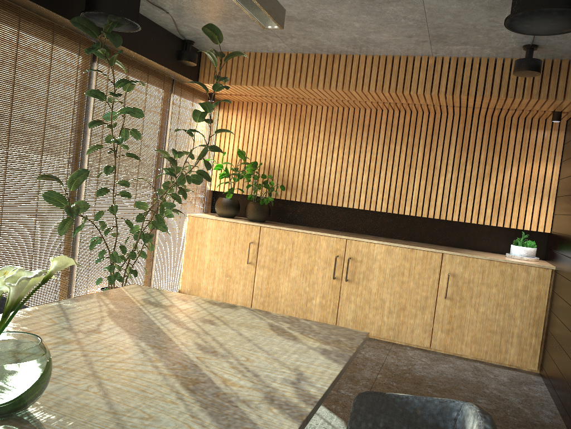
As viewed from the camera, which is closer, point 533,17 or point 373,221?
point 533,17

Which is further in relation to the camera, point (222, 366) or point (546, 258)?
point (546, 258)

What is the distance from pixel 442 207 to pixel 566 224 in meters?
1.59

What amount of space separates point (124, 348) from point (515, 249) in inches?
208

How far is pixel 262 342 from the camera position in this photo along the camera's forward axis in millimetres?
2729

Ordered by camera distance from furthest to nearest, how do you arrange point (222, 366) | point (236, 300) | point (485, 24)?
point (236, 300) → point (485, 24) → point (222, 366)

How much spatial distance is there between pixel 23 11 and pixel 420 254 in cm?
496

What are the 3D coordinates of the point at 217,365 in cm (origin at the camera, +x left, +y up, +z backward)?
(32, -70, -231)

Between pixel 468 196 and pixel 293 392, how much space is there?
5.40 meters

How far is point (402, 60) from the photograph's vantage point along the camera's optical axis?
5.76 meters

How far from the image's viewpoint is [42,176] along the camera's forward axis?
4.51 m

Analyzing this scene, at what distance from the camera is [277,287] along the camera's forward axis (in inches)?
270

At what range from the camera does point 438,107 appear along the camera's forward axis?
6.34 m

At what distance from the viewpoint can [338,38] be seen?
541 cm

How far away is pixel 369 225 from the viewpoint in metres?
7.24

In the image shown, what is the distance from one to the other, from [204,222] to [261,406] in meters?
5.45

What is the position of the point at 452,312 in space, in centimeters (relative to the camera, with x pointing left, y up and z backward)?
(-206, -121, -610)

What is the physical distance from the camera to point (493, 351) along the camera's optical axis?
5.95 m

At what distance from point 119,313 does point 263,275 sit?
4028 millimetres

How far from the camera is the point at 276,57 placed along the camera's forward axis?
6276 mm

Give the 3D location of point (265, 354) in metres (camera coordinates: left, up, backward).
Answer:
(0.10, -0.72, -2.54)

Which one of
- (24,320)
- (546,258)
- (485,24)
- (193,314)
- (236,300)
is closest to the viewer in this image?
(24,320)

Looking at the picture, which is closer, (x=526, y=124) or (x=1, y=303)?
(x=1, y=303)
